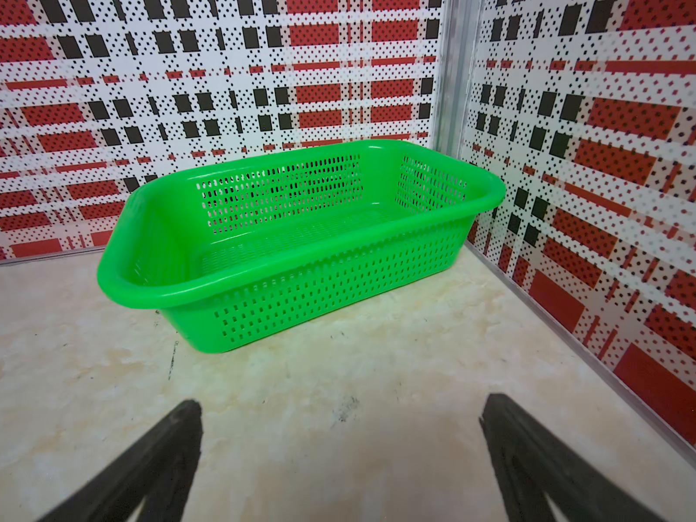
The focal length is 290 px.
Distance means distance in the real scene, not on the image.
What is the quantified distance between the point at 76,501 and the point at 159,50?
1.545ft

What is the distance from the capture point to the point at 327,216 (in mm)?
480

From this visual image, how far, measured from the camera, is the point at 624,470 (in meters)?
0.193

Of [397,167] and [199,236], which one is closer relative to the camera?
[199,236]

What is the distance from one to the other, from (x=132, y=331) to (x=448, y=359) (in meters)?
0.317

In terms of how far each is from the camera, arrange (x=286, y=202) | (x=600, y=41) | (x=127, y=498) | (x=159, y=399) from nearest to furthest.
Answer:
(x=127, y=498), (x=159, y=399), (x=600, y=41), (x=286, y=202)

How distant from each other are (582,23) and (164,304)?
0.423 meters

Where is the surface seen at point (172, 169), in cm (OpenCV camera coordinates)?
(-28.2, -13.7, 45.8)

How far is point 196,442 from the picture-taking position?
9.4 centimetres

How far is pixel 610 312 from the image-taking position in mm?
295

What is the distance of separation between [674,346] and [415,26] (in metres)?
0.457

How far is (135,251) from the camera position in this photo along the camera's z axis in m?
0.248

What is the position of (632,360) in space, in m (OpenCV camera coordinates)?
(0.265, 0.087, 0.282)

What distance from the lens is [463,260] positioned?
37.9 cm

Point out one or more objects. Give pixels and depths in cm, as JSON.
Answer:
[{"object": "green perforated basket", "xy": [282, 279], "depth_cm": 23.7}]

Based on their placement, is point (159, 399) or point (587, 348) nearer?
point (159, 399)

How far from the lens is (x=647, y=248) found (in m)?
0.255

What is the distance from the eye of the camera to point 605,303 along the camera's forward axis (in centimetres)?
29.8
